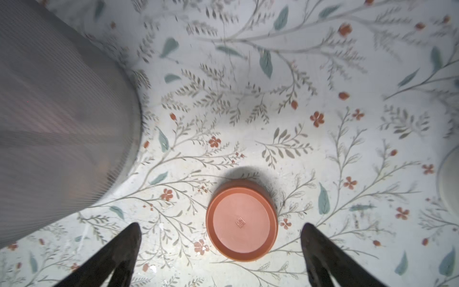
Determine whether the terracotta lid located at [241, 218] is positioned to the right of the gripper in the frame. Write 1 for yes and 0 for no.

1

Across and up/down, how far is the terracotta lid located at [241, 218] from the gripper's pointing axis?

right: 21 mm, down: 71 mm

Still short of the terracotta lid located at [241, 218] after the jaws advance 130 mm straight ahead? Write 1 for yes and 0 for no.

0

